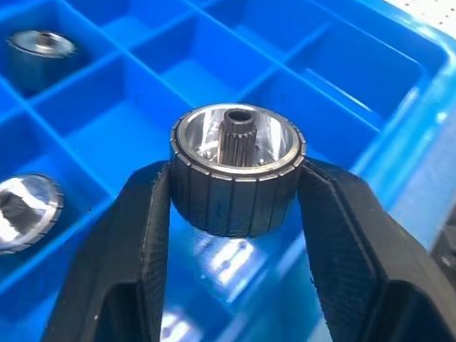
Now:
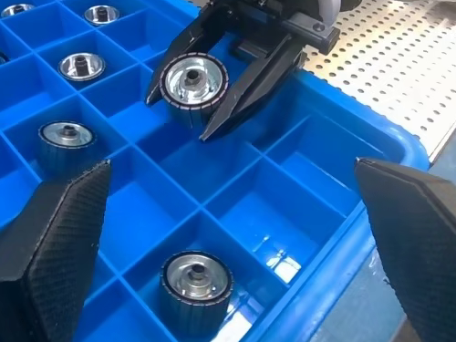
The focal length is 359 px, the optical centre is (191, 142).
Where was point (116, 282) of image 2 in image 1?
hidden
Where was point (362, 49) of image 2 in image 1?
out of view
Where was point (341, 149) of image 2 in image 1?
[364, 60]
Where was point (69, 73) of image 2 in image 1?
out of view
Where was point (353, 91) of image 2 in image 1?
hidden
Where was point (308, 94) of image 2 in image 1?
out of view
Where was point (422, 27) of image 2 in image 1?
out of view
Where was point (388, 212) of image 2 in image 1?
on the gripper
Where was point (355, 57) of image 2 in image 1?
out of view
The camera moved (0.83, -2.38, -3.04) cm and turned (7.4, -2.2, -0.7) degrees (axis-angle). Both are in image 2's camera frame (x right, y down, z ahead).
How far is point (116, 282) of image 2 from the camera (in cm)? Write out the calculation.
Same point in image 1: hidden, so can't triangulate
Estimated depth: about 16.4 cm
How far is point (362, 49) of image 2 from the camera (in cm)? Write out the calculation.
Same point in image 1: out of view, so can't triangulate
Estimated depth: about 39.9 cm
